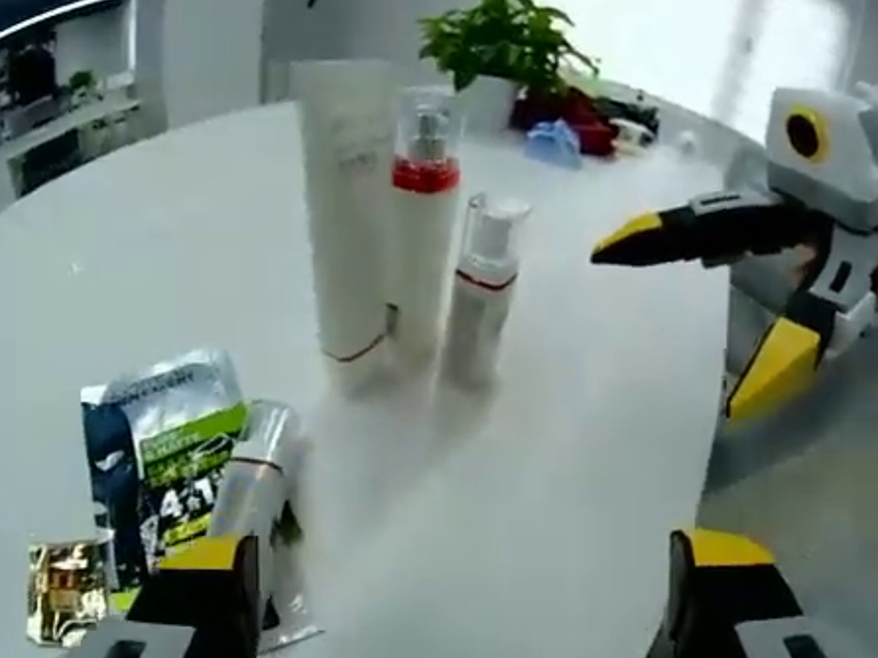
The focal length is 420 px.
Input: What width must the gripper clear to close on the small white bottle near (487, 266)? (Unit: millimeters) Answer in JSON.
Output: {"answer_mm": 31}
Input: between the tall white tube near (343, 95) and the small white bottle near (487, 266) which is further from camera
Answer in JSON.
Output: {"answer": "small white bottle"}
Input: Give the depth of the potted plant near (501, 46) relative to the camera. (Unit: millimeters) Answer in JSON.
Output: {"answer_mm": 666}
